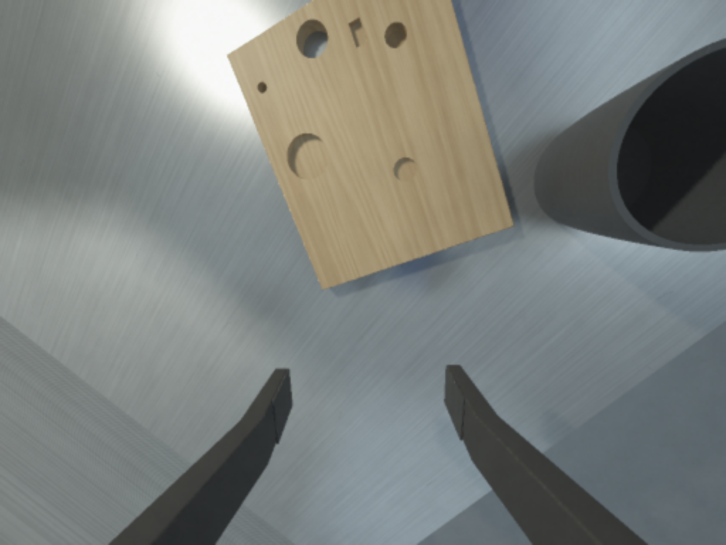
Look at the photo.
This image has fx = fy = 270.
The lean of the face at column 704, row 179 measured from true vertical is 3 degrees.
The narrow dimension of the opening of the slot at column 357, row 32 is 6 millimetres.
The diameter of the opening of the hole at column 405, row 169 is 13 millimetres.
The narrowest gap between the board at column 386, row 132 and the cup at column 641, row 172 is 16 millimetres.
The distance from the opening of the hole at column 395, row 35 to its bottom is 8 millimetres.
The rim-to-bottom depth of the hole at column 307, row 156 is 5 millimetres.
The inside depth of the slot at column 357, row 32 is 4 millimetres.
